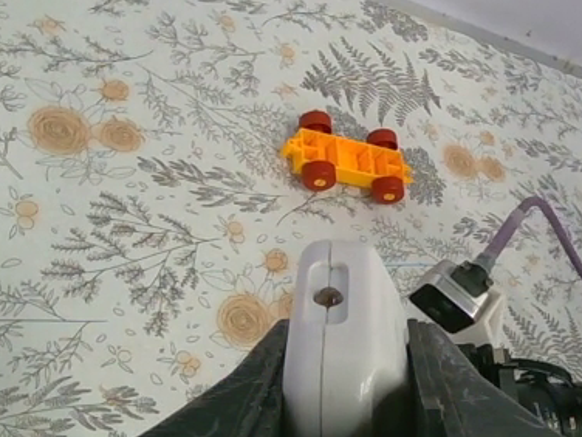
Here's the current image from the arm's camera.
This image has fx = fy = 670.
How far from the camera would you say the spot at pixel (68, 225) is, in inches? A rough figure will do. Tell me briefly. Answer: 18 inches from the camera.
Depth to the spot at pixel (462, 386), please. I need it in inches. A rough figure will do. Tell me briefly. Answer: I'd estimate 4 inches.
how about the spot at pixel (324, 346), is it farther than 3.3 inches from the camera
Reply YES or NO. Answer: YES
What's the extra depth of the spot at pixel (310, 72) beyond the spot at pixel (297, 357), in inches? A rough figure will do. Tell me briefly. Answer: Estimated 20 inches.
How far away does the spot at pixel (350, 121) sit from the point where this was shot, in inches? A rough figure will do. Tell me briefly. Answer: It's about 24 inches away.
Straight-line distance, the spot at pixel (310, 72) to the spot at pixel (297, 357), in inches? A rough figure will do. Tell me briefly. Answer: Straight line: 21 inches.
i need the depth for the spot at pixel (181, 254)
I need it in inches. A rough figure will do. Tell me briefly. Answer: Estimated at 19 inches.
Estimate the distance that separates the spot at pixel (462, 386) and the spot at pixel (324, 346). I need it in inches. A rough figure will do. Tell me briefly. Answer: My estimate is 1 inch.
